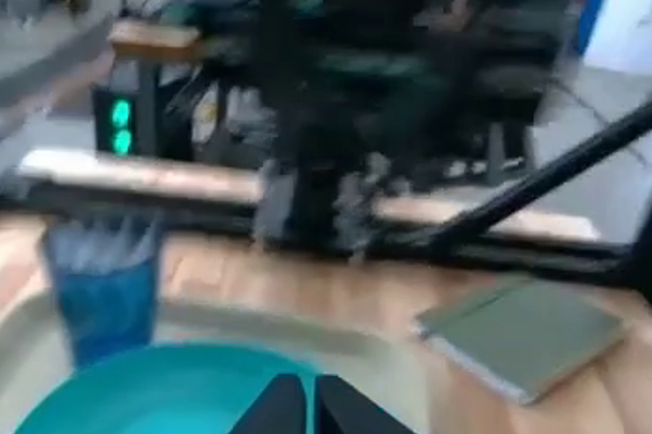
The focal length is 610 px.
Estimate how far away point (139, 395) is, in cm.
44.7
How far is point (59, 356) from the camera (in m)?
0.50
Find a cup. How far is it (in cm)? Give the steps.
Position in the image: (102, 248)
Edges: (96, 217), (132, 349)
Size in the image = sqrt((132 - 96)^2 + (349 - 217)^2) = 137 px
True size ≈ 10.4 cm
Depth = focal length * true size / size in the image = 610 * 10.4 / 137 = 46.3 cm
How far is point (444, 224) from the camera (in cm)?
66.2
